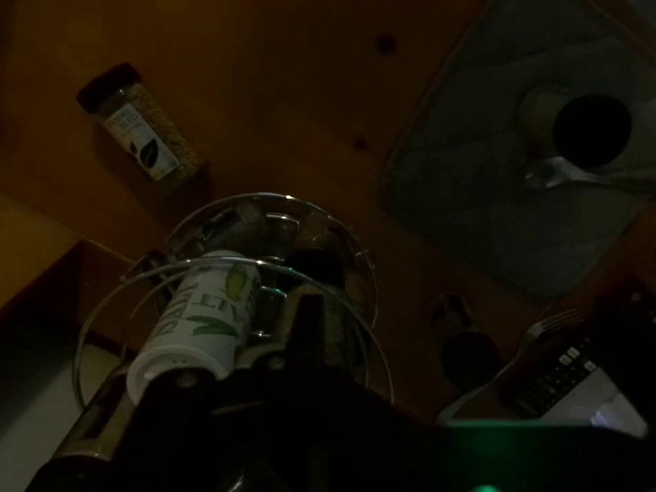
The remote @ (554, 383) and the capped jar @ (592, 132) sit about 25.9 cm from each other.
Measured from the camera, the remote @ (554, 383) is 45.8 cm away.
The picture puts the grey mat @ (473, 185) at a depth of 40.5 cm.
